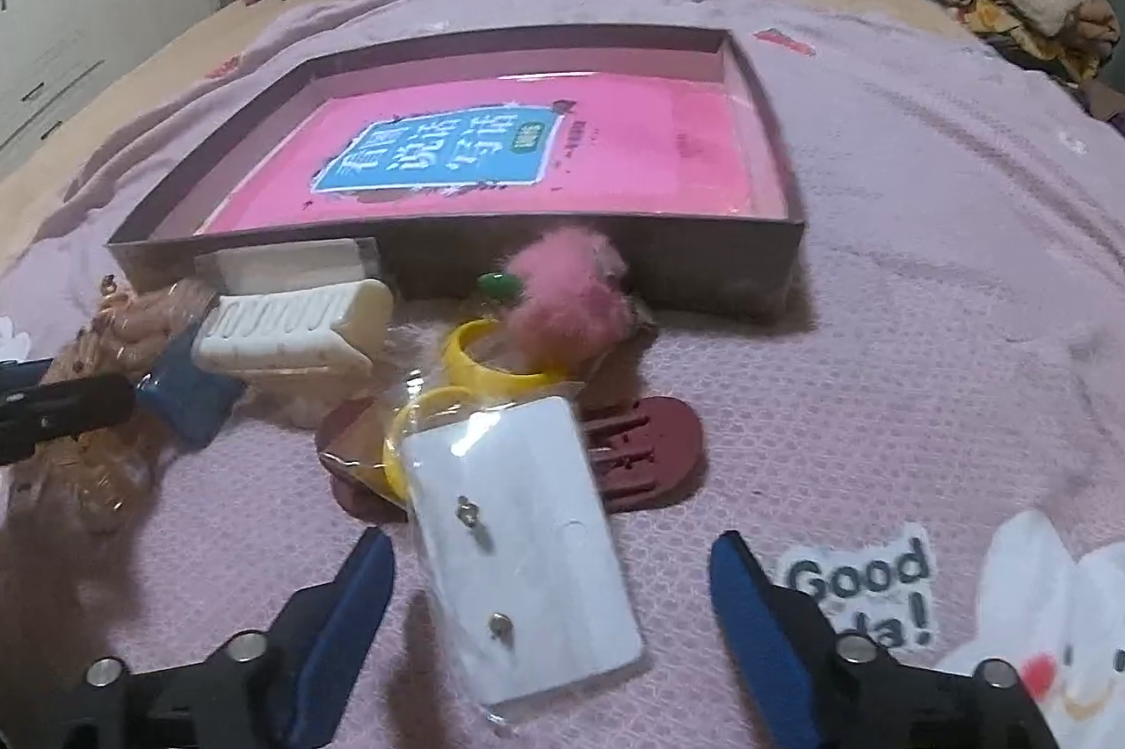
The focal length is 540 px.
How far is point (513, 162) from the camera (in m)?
0.239
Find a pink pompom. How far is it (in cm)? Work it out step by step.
Location: (573, 311)
Endpoints: (531, 246), (601, 354)
Span in pixels = sqrt((601 - 531)^2 + (354 - 246)^2) = 129 px
Physical span ≈ 3.6 cm
Depth = focal length * physical span / span in pixels = 540 * 3.6 / 129 = 15.1 cm
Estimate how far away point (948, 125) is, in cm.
24.7
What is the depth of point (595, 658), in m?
0.111
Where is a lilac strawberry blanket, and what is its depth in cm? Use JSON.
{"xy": [993, 438], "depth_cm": 13.3}
